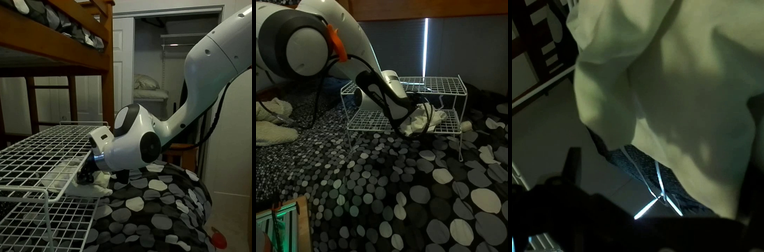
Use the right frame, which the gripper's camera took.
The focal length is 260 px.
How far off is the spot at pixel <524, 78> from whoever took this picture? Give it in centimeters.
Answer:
approx. 135.9 centimeters
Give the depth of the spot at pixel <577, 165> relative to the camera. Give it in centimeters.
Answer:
approx. 13.1 centimeters
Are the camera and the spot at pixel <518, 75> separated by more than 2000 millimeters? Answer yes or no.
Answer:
no
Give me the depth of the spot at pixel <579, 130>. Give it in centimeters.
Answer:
approx. 158.2 centimeters
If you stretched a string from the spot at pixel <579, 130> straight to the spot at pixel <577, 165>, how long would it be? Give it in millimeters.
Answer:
approx. 1489 millimeters
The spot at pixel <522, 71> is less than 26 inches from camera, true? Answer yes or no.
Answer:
no
